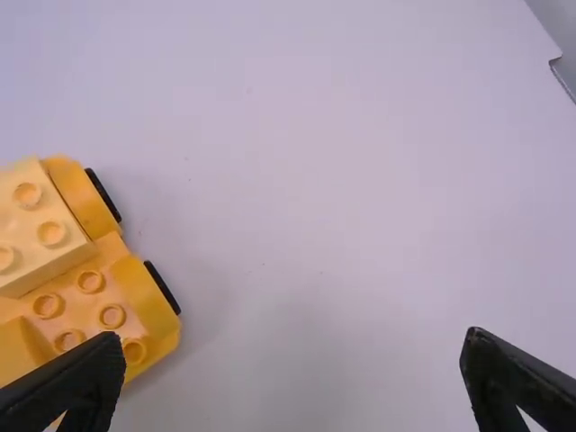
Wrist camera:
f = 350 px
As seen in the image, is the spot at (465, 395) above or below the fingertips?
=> below
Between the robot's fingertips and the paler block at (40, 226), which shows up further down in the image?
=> the robot's fingertips
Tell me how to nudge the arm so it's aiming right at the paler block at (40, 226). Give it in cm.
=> left: 8.4 cm, then up: 2.0 cm
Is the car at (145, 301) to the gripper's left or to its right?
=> left
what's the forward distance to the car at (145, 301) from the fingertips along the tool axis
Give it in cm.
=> 3.2 cm
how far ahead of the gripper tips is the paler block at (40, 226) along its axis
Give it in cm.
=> 3.4 cm
